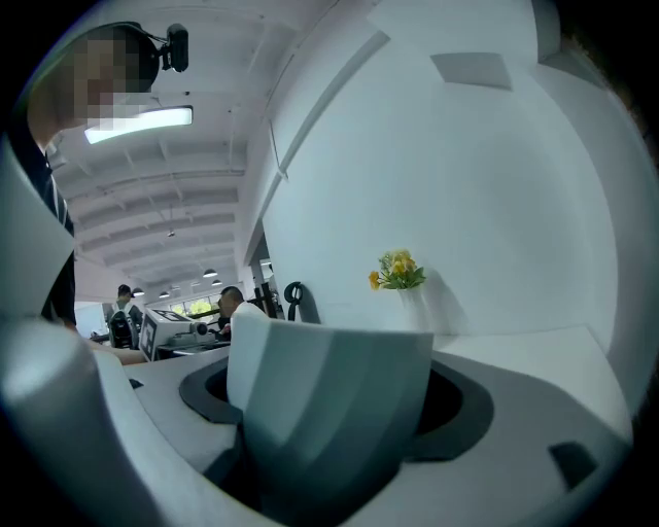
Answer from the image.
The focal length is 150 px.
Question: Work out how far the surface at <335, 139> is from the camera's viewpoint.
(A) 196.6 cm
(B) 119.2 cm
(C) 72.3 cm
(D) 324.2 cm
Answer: (C)

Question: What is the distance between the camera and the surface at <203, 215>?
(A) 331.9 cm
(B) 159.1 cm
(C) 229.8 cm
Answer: (A)

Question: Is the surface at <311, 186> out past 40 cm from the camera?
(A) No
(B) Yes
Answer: (B)

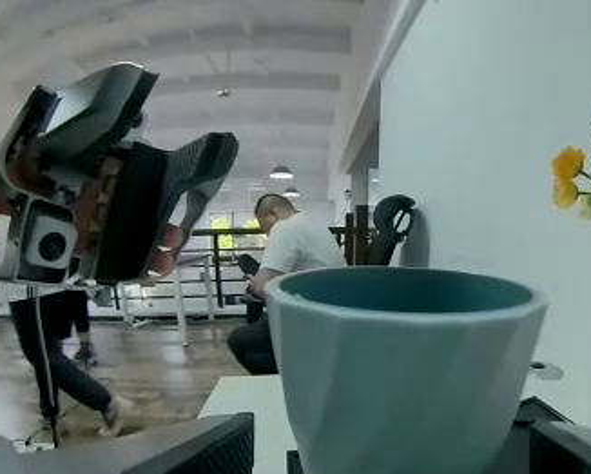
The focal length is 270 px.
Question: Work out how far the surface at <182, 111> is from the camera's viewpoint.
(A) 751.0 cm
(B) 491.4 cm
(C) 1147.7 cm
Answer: (B)

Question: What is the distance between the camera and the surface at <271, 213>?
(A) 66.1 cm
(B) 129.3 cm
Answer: (B)

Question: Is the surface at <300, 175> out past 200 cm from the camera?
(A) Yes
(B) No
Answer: (A)

